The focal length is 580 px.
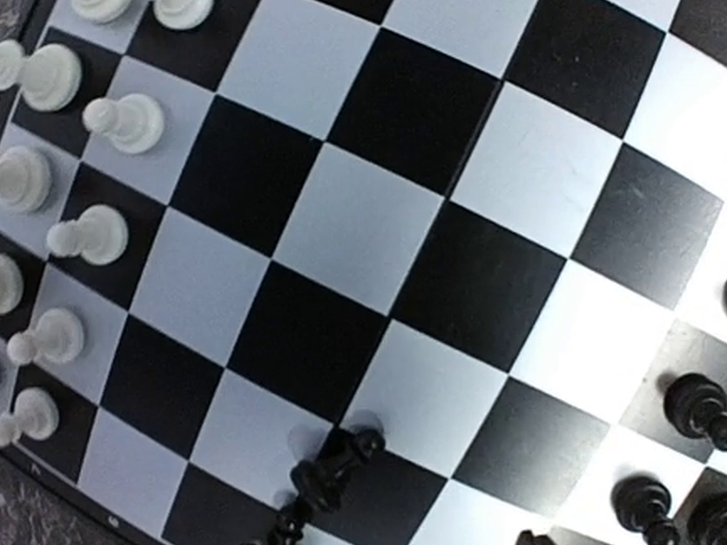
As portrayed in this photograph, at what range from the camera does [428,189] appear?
13.4 centimetres

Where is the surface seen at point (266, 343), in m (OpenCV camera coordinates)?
(-0.024, 0.018, 0.144)

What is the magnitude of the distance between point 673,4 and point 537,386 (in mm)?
103

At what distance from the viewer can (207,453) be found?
15.1cm

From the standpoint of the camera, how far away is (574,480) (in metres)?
0.137

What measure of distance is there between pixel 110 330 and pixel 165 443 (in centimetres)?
3.5

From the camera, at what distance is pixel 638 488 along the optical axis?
0.131 metres

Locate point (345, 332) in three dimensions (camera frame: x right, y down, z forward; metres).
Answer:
(-0.004, 0.015, 0.141)

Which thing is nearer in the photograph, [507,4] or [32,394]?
[507,4]

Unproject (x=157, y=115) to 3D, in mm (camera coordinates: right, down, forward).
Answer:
(-53, -40, 139)

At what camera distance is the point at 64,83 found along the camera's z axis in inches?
5.47

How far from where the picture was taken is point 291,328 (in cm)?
14.3

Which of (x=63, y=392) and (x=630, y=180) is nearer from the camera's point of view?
(x=630, y=180)

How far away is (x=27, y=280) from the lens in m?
0.154

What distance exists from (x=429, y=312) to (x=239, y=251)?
1.94 inches

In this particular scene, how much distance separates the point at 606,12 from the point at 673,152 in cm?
3.8

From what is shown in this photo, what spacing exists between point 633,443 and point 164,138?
0.145 meters

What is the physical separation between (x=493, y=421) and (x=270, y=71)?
103 mm

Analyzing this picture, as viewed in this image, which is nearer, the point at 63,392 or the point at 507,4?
the point at 507,4

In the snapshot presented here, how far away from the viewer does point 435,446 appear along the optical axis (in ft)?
0.463

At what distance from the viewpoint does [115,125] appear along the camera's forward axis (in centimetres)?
12.5
